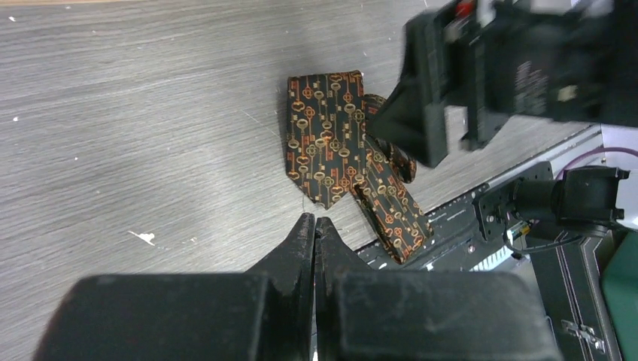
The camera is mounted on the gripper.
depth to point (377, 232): 39 centimeters
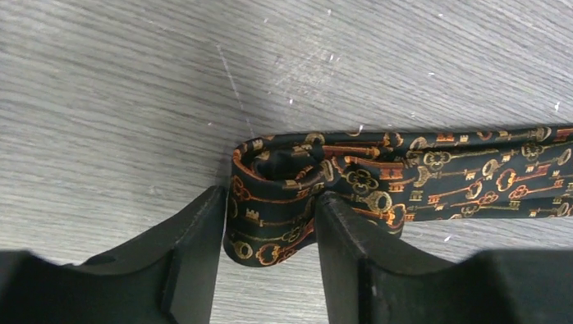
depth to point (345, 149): 15 centimeters
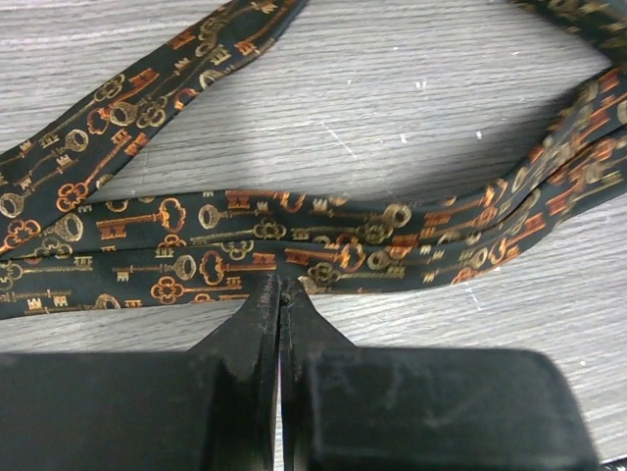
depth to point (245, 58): 15 centimeters
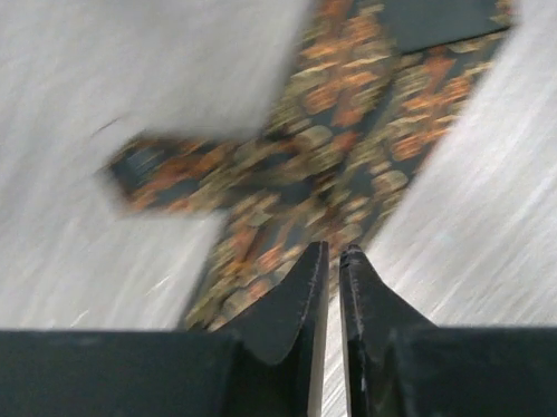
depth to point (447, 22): 19 centimeters
